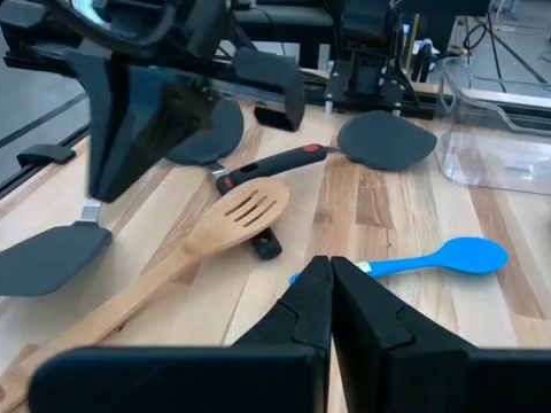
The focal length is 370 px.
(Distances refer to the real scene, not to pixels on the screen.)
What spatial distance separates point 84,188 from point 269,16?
2.000 feet

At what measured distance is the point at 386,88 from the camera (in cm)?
59.4

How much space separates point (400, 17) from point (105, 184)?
491 millimetres

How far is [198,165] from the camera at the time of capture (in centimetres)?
45.8

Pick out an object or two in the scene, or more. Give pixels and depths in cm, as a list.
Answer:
- blue spoon (447, 258): 32.5 cm
- wooden slotted turner (240, 213): 34.9 cm

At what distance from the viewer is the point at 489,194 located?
42.8 centimetres

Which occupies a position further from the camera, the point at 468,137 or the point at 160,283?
the point at 468,137

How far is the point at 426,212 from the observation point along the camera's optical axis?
397 mm

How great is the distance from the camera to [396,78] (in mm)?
586

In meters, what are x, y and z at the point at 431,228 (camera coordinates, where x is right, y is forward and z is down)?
(0.161, 0.376, 0.023)

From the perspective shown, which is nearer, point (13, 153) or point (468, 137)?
point (468, 137)

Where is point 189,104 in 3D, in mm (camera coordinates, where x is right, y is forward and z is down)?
(-49, 217, -58)

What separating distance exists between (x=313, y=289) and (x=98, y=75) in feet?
0.613

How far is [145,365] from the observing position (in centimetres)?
3.5

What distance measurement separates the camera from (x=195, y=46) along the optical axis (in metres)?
0.215

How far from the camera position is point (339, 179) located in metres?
0.443

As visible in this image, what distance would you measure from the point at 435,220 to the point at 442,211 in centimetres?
2.1

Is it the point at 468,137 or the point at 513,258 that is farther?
the point at 468,137
